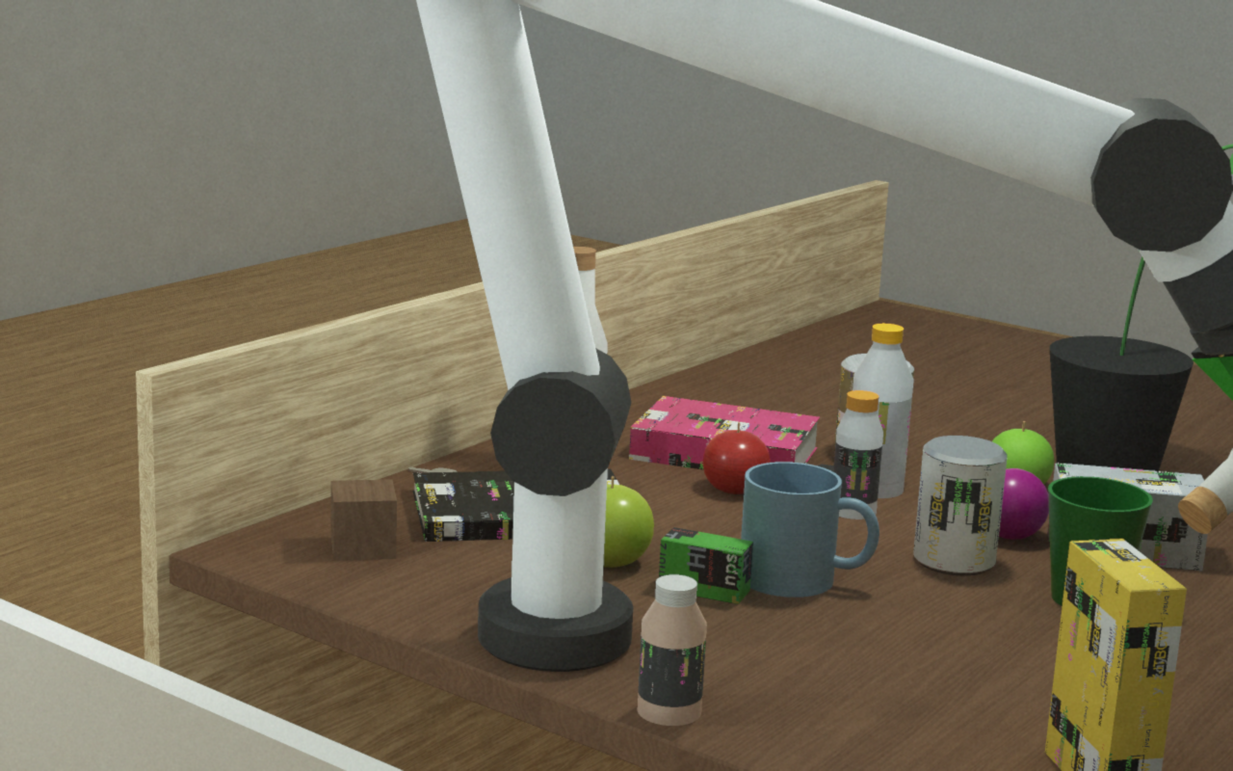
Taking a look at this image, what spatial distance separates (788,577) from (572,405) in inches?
12.49

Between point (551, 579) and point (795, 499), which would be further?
point (795, 499)

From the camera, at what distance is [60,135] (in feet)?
15.90

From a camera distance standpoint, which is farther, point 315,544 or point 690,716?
point 315,544

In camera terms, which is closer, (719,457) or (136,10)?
(719,457)

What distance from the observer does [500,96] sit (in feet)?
4.58

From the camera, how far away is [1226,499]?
137.9 centimetres

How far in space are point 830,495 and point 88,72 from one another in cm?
368.4

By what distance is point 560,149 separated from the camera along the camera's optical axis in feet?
19.71

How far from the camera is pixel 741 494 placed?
74.60 inches

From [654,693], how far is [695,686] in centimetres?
3.1

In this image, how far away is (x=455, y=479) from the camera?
1847 mm

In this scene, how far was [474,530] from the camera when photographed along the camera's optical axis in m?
1.75

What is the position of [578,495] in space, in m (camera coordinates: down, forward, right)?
(0.085, 1.477, -0.029)

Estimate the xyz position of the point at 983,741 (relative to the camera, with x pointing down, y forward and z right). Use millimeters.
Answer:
(261, 1411, 269)

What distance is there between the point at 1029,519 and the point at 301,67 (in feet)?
13.28

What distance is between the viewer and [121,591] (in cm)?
324.1
